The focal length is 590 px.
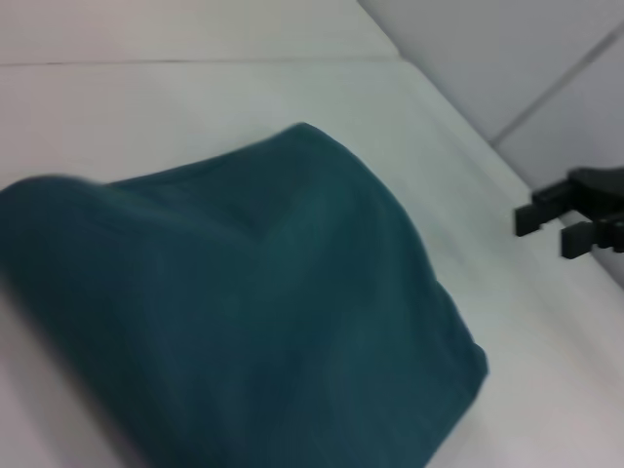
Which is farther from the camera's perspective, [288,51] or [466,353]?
[288,51]

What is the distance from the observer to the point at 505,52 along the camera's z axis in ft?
2.586

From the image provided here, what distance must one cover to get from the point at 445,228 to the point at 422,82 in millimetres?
313

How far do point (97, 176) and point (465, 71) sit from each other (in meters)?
0.609

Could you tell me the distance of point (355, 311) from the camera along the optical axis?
367 millimetres

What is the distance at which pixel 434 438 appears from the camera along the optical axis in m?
0.361

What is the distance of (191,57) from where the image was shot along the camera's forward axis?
51.4 cm

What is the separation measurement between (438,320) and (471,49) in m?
0.525

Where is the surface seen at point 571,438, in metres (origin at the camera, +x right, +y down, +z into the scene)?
(0.218, 0.164, 0.490)

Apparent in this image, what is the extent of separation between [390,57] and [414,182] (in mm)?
274

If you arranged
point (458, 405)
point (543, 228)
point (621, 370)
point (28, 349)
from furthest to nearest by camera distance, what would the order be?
point (543, 228), point (621, 370), point (458, 405), point (28, 349)

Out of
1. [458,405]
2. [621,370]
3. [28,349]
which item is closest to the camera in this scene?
[28,349]

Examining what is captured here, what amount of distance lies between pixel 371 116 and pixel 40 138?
0.390m

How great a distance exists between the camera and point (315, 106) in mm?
593

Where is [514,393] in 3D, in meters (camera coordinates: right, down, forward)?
(0.168, 0.125, 0.482)

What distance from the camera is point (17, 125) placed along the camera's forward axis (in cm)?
35.2

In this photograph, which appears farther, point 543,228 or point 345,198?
point 543,228

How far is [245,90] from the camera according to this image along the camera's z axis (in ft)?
1.749

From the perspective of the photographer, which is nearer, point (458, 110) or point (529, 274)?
point (529, 274)

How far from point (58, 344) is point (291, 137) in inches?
8.93

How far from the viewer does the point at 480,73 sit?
2.669ft

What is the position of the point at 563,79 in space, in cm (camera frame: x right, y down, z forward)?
(32.5, -20.1, 75.8)

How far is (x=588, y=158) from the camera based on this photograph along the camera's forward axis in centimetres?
76.3
